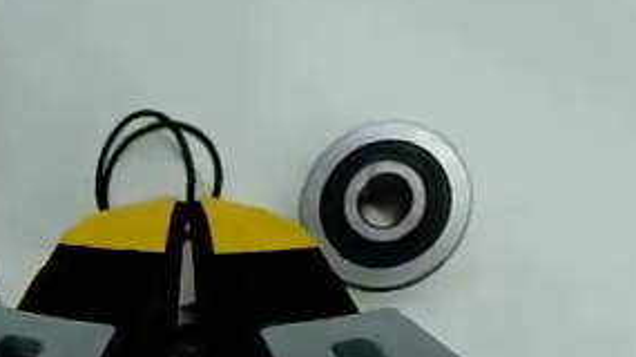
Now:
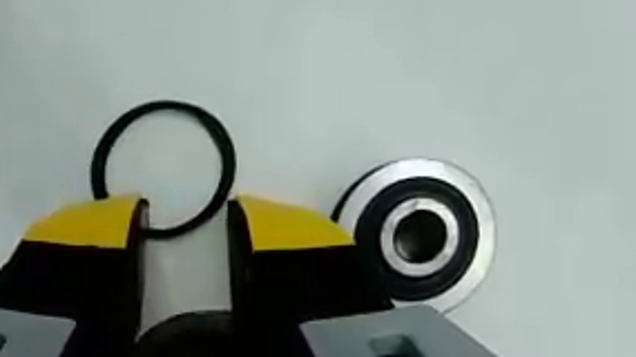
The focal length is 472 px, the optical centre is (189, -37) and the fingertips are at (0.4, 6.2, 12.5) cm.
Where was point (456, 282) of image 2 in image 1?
[432, 243]
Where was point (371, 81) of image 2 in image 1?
[330, 57]
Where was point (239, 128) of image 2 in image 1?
[215, 127]
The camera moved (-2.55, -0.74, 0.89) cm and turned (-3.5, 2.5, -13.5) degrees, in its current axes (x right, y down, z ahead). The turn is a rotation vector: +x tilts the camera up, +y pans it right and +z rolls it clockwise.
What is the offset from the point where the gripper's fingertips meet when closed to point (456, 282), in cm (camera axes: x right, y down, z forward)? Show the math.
In image 1: (432, 243)
Lens distortion: too large to triangulate
Depth by eye: about 7.7 cm
Right of the camera: about 6.1 cm
Down from the camera: about 7.3 cm
From the fingertips = (right, down, depth) - fingertips = (6.1, 7.3, 7.7) - (0.4, 6.2, 12.5) = (5.7, 1.1, -4.8) cm
Would closing now pinch that exact spot? no
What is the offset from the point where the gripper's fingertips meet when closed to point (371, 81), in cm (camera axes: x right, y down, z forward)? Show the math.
In image 1: (330, 57)
Lens distortion: too large to triangulate
Depth by eye: about 13.6 cm
Right of the camera: about 5.7 cm
Down from the camera: about 3.7 cm
From the fingertips = (right, down, depth) - fingertips = (5.7, 3.7, 13.6) - (0.4, 6.2, 12.5) = (5.3, -2.5, 1.1) cm
Would closing now pinch that exact spot? no
